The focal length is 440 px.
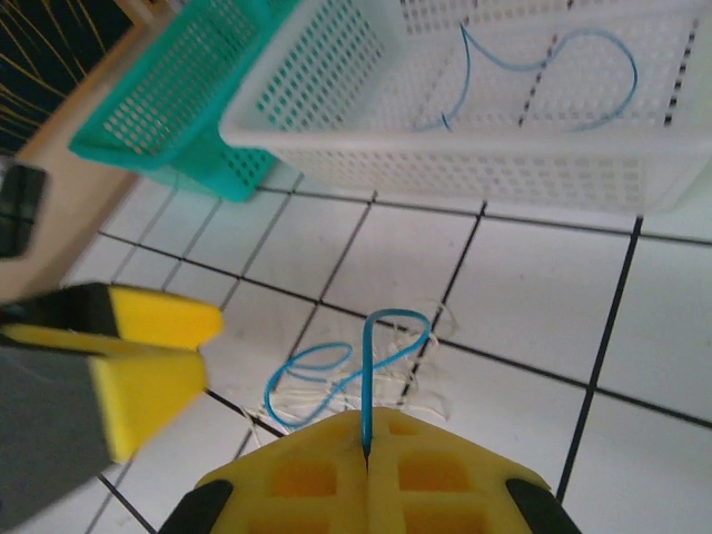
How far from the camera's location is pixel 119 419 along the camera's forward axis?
0.438 ft

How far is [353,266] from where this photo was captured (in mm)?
355

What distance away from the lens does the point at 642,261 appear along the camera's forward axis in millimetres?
255

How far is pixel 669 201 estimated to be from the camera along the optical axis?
24.4 cm

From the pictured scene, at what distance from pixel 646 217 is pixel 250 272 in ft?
1.021

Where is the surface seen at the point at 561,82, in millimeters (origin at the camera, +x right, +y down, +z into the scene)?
(164, -151, 348)

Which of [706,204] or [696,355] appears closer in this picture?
[696,355]

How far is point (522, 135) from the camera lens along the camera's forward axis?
8.07 inches

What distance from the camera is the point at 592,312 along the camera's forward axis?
9.99 inches

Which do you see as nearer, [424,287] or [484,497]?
[484,497]

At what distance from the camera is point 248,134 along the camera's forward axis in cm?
32.1

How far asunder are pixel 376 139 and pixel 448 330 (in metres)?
0.130

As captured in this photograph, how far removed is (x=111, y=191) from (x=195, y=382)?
2.018 ft

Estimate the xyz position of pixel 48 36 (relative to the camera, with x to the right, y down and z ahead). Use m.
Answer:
(-0.402, -0.308, 0.570)

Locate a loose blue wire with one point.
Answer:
(517, 69)

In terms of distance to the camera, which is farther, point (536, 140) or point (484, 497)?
point (536, 140)

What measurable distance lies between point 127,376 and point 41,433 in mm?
26

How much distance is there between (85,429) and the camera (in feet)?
0.428
